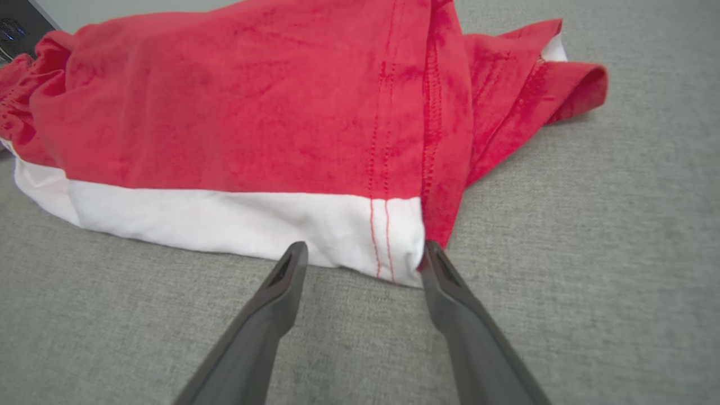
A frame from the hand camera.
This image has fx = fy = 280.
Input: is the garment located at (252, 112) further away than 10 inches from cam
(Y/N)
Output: N
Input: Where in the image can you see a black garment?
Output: This photo doesn't show any black garment.
